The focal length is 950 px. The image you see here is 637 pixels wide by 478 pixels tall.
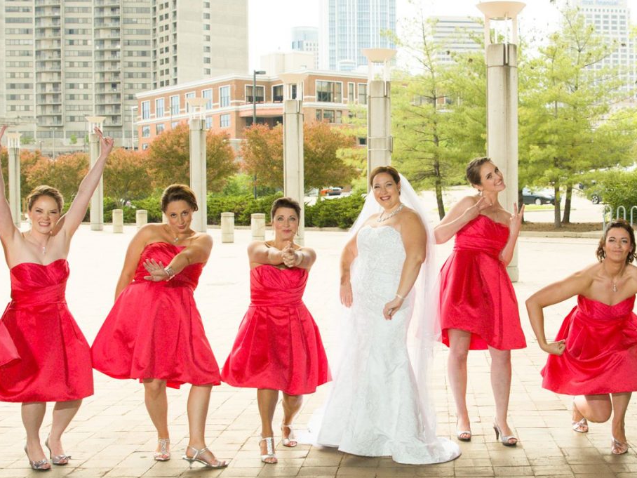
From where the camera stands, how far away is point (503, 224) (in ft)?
20.9

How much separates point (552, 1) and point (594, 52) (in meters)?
2.70

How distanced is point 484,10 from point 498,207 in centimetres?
976

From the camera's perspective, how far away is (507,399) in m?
6.16

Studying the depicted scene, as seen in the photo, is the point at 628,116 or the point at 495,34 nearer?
the point at 495,34

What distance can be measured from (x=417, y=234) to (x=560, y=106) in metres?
31.7

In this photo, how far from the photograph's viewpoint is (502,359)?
6.20 metres

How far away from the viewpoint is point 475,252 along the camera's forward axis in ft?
20.8

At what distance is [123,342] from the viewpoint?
222 inches

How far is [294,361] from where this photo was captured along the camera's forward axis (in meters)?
5.80

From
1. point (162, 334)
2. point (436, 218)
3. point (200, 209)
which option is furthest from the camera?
point (436, 218)

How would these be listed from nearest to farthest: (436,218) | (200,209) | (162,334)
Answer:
(162,334) < (200,209) < (436,218)

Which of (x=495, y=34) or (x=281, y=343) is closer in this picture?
(x=281, y=343)

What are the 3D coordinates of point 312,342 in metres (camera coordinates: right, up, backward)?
(-0.03, -0.64, -5.88)

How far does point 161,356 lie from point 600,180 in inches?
1258

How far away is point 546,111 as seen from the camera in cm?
3483

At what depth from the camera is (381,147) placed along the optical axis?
68.9 feet

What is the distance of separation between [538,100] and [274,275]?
3040cm

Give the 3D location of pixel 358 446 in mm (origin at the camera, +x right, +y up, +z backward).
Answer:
(245, -1273, -5833)

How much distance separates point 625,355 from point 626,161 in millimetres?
31492

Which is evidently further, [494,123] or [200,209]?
[200,209]

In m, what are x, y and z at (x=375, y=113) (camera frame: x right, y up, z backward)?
(1.28, 2.81, -21.20)

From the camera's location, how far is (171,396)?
7.74 metres
